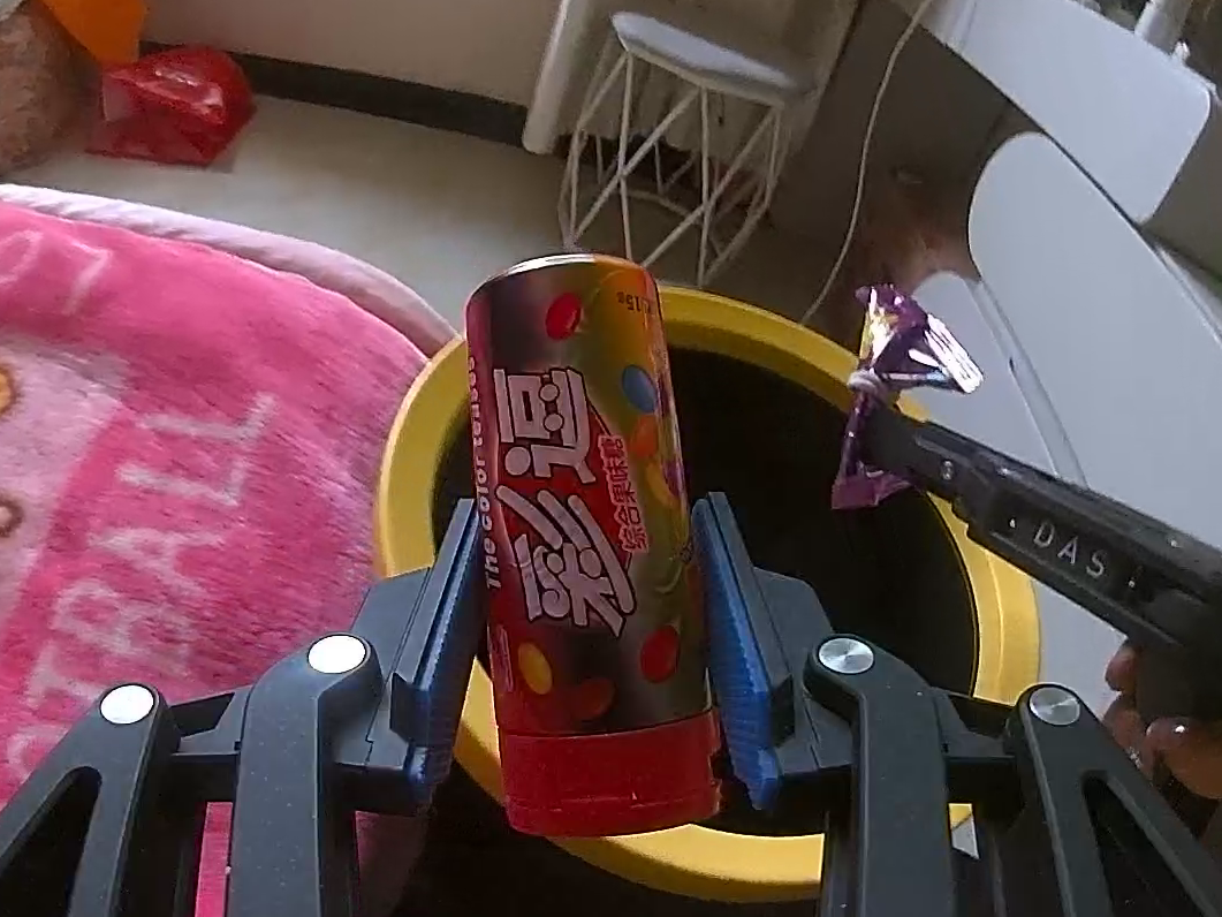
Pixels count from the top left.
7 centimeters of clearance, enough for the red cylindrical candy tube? yes
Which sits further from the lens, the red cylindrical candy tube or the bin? the bin
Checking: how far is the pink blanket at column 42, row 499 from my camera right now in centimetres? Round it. about 20 centimeters
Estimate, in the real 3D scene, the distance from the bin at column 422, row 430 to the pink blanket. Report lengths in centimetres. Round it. about 15 centimeters
